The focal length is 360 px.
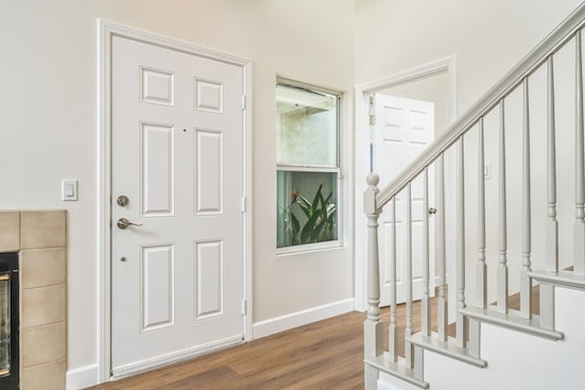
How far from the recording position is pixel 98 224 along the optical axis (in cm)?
208

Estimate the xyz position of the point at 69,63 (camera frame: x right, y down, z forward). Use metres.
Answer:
(-1.28, -0.75, 2.00)

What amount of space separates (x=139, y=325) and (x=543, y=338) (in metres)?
2.10

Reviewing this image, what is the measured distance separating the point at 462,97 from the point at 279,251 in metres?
1.83

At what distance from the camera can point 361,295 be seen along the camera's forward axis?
345 centimetres

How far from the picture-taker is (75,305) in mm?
2014

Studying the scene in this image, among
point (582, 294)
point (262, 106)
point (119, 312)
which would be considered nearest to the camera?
point (582, 294)

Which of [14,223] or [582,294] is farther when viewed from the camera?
[14,223]

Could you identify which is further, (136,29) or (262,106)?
(262,106)

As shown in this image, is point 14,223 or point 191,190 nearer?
point 14,223

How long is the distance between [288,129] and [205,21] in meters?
1.04

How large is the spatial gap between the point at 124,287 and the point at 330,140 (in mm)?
2157

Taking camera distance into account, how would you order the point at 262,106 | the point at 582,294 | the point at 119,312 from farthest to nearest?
the point at 262,106 → the point at 119,312 → the point at 582,294

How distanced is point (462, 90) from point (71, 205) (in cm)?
276

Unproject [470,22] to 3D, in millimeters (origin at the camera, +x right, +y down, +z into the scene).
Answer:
(1306, -1264, 2700)

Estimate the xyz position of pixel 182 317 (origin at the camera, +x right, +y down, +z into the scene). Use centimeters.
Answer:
(-75, 83, 240)

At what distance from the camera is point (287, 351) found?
2.56 m

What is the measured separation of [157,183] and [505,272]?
1.97m

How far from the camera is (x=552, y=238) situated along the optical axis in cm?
140

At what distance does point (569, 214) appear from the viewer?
2.26 metres

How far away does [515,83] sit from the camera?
1.51m

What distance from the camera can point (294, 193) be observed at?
316 centimetres

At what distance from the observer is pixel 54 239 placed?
6.37ft
